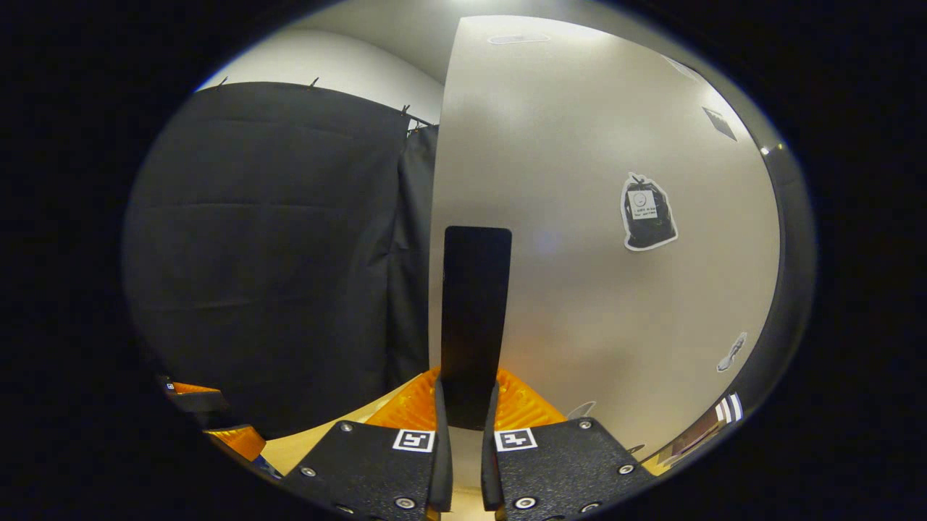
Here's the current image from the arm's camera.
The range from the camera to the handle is 11.9 cm.
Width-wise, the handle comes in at 3.4 cm.
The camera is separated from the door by 14.3 cm.
